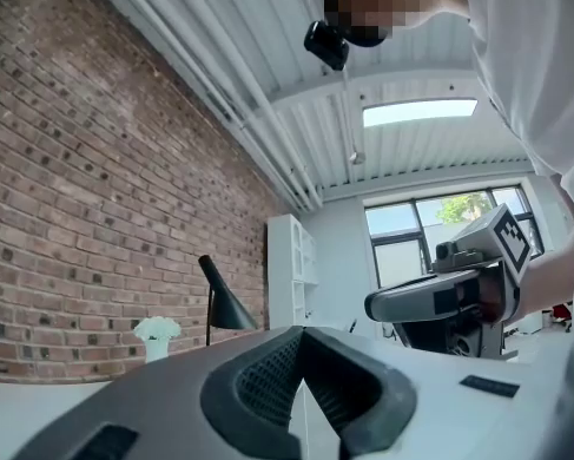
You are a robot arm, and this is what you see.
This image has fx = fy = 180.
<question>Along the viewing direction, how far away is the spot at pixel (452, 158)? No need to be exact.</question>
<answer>Around 7 feet</answer>
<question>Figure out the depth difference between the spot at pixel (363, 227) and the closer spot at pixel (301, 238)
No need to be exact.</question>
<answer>Around 2 feet</answer>
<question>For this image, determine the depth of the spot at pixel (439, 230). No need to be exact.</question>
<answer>Around 8 feet</answer>
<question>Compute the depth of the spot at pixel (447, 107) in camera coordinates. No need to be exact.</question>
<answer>Around 4 feet</answer>
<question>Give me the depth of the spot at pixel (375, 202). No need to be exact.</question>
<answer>Around 10 feet</answer>
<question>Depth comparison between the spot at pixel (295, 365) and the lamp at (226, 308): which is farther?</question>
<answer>The lamp at (226, 308)</answer>
